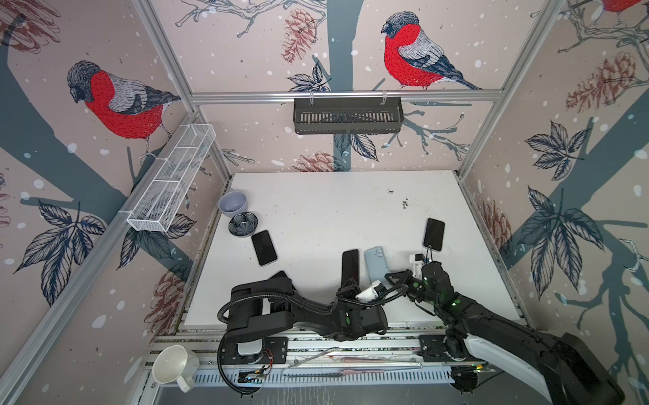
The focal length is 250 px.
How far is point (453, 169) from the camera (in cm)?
128.8
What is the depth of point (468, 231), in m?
1.033
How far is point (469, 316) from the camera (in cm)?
59.3
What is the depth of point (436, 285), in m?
0.649
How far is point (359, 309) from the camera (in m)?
0.651
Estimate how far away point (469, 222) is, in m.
1.067
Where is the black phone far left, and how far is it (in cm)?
(266, 253), 95.8 cm
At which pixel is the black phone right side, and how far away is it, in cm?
(436, 231), 103.5 cm
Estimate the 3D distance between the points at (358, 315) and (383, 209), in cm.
56.0
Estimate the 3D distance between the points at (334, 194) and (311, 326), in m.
0.707
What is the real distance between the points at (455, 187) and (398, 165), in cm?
29.4
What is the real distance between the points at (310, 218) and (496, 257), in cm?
78.4
